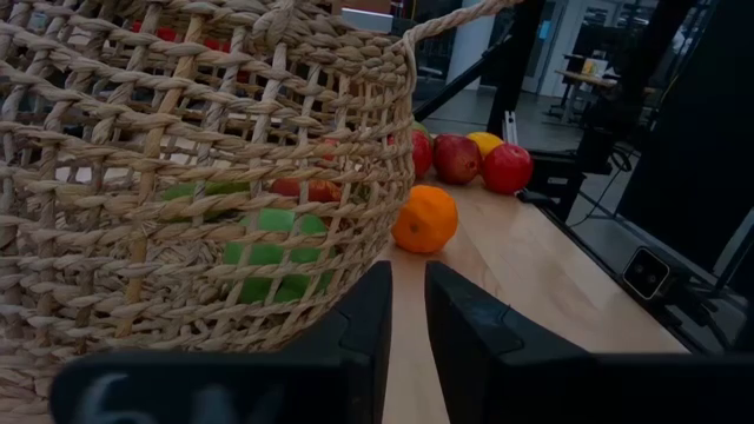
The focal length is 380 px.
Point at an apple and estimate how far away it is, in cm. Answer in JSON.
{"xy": [456, 151], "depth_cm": 62.9}
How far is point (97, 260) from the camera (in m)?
0.113
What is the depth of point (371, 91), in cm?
14.3
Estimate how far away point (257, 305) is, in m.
0.128
